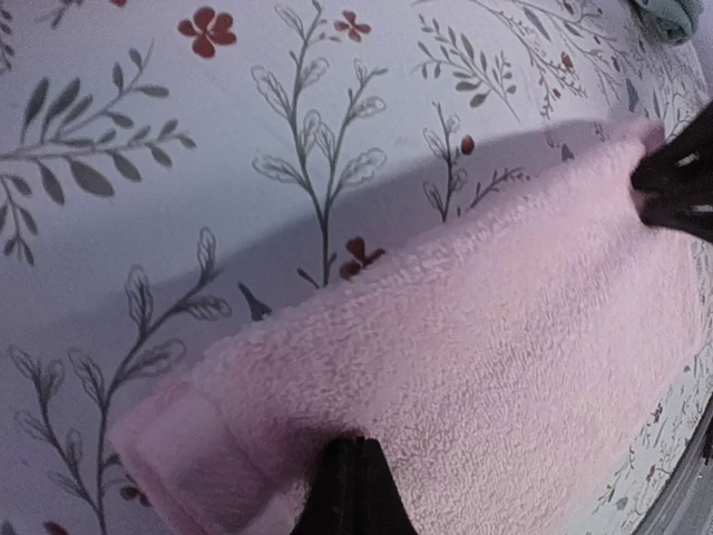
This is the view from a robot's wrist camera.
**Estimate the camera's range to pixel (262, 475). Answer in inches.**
About 3.4 inches.

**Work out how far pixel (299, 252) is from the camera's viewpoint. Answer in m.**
The depth is 0.097 meters.

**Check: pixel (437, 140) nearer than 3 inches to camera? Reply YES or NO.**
NO.

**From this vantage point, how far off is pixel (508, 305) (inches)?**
Maybe 4.9 inches.

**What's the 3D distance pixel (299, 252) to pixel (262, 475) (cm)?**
About 6.0 centimeters, straight-line.

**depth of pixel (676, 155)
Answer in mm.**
Looks like 148 millimeters.

